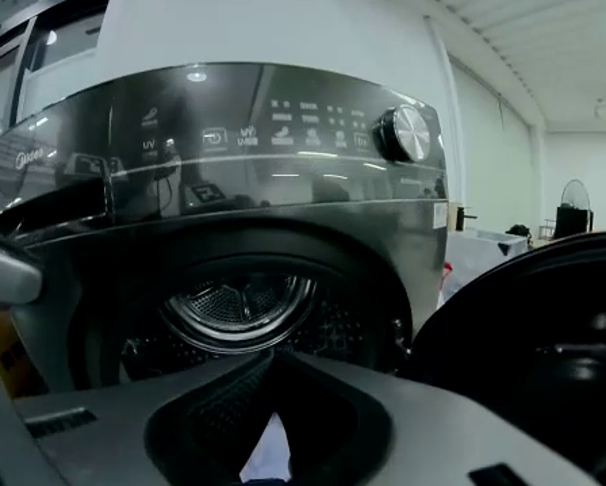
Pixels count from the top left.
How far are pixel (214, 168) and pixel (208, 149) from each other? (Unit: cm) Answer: 1.6 cm
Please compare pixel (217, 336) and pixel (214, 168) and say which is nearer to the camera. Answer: pixel (214, 168)
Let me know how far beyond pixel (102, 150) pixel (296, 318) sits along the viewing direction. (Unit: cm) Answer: 56.5 cm
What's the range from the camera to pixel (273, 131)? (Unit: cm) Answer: 15.7 cm
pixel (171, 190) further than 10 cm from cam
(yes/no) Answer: yes
